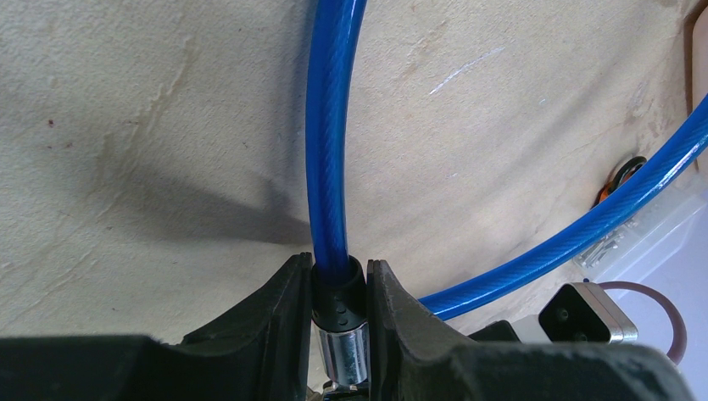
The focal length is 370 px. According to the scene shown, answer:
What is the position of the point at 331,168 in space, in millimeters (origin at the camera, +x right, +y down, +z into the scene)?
(-7, -10, 111)

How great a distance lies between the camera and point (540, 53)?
157mm

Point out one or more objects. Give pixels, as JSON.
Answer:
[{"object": "cable", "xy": [331, 125]}]

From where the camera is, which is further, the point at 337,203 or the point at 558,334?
the point at 558,334

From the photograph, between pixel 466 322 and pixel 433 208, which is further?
pixel 466 322

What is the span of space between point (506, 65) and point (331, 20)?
3.59 inches

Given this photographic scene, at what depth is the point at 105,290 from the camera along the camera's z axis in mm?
125

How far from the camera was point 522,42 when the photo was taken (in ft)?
0.48

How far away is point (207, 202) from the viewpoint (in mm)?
122

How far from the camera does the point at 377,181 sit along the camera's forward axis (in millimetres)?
159

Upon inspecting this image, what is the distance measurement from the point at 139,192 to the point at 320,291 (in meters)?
0.07

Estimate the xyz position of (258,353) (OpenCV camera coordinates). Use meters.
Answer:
(-0.017, 0.027, 0.063)

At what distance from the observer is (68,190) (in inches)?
3.87

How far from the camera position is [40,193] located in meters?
0.10

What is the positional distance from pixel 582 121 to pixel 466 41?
127mm

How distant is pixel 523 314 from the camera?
0.48 metres

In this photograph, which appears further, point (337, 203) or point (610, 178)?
point (610, 178)

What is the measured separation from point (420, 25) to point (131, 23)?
0.08 meters
